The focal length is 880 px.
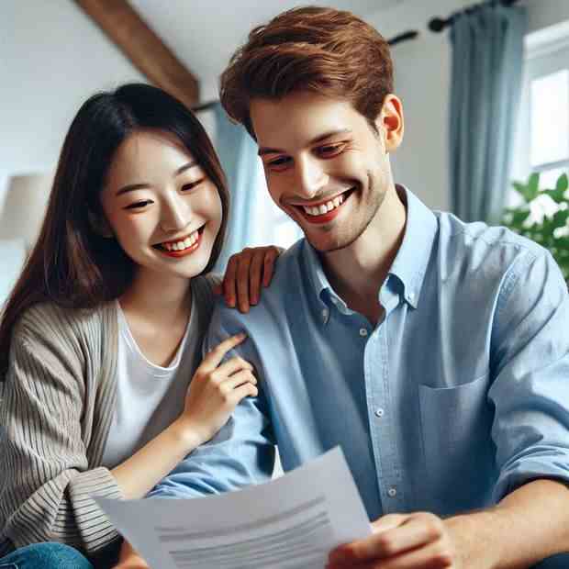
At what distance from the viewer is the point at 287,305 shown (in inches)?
62.4

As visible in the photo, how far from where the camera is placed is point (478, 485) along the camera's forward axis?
4.67ft

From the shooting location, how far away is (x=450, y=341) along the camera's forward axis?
1.42 metres

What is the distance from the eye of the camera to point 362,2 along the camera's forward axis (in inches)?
162

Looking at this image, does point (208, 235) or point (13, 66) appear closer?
point (208, 235)

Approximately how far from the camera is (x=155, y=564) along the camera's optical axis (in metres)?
1.03

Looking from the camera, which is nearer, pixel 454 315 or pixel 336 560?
pixel 336 560

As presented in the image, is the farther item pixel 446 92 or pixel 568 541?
pixel 446 92

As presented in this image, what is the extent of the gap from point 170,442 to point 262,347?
23 cm

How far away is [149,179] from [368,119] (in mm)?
406

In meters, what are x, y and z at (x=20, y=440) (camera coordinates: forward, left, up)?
(1.47, 0.44, -0.26)

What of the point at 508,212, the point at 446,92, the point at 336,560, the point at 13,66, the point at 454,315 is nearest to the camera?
the point at 336,560

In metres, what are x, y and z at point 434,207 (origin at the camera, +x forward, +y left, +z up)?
(3.76, -0.64, 0.33)

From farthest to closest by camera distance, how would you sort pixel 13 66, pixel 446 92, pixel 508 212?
pixel 13 66 > pixel 446 92 > pixel 508 212

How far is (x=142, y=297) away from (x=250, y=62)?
0.50 meters

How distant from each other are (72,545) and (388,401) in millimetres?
557

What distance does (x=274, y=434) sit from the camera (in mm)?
1557

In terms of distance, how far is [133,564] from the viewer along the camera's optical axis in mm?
1204

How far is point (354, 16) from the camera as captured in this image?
5.10ft

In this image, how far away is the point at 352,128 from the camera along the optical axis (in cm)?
146

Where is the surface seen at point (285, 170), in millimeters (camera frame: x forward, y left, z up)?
(1465, -2, 191)

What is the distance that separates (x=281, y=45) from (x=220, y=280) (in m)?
0.55

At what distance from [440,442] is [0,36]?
3825 mm
